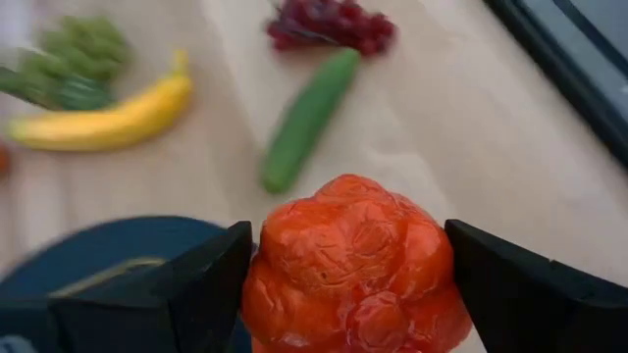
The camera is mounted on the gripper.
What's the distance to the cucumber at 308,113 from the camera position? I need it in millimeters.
285mm
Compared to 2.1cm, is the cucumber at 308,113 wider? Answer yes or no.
yes
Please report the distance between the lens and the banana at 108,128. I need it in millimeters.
298mm
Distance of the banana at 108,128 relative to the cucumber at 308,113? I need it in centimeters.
19.1cm
